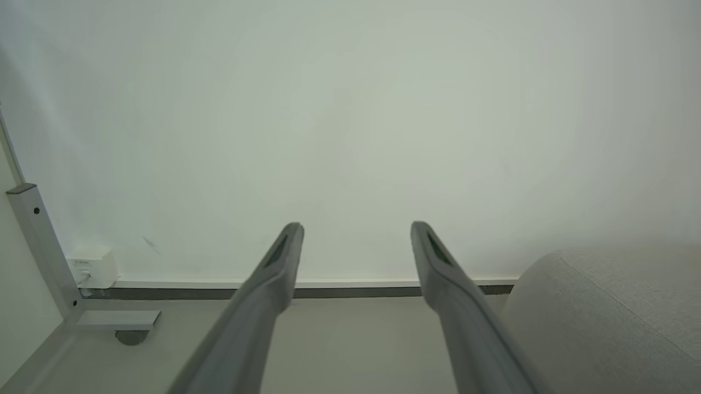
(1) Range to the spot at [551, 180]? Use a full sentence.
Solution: The spot at [551, 180] sits 29 inches from the camera.
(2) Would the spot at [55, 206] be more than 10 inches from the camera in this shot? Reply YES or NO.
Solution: YES
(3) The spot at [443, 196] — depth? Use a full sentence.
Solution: From the look of it, the spot at [443, 196] is 28 inches from the camera.
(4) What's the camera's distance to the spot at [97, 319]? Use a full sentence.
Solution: The picture puts the spot at [97, 319] at a depth of 22 inches.
